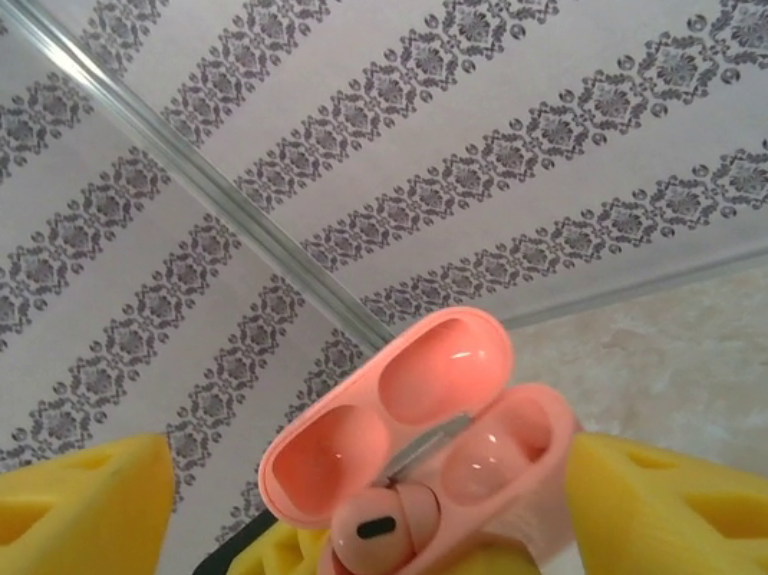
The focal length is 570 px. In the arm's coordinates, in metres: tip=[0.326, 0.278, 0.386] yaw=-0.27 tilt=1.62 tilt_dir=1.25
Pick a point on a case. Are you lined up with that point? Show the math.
Case: pixel (510, 450)
Going straight down, the gripper lands at: (461, 536)
Gap right in the image ≈ 0.013 m
Gap up in the image ≈ 0.013 m
Image right, in the arm's axes = (cos(yaw), sin(yaw)) = (cos(-0.27), sin(-0.27)) = (0.964, -0.267)
Image up, in the arm's axes = (-sin(yaw), cos(yaw)) = (0.267, 0.964)
Move = gap right * image right + gap up * image up = 0.013 * (0.964, -0.267) + 0.013 * (0.267, 0.964) = (0.016, 0.009) m
Target = tip + move = (0.326, 0.278) + (0.016, 0.009) = (0.342, 0.287) m
Distance to move = sqrt(0.016^2 + 0.009^2) = 0.018 m
Lined up (within 0.02 m)? 0.018 < 0.02, so yes
